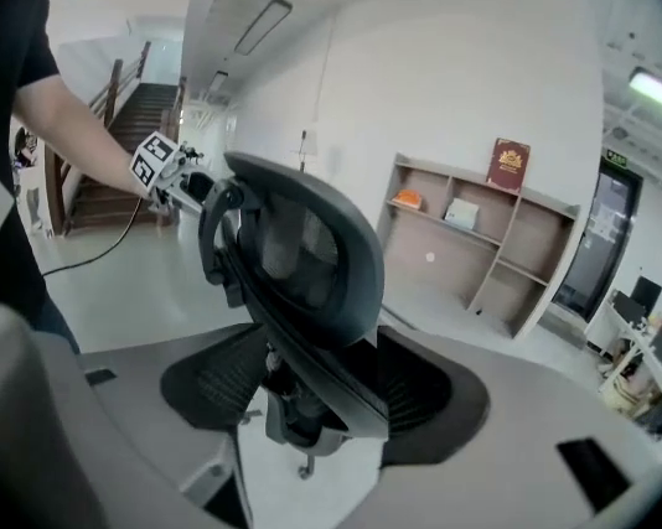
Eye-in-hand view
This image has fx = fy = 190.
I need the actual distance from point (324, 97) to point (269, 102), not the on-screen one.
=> 1.311 m.
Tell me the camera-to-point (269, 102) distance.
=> 1.957 m.
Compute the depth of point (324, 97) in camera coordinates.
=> 1.271 m.
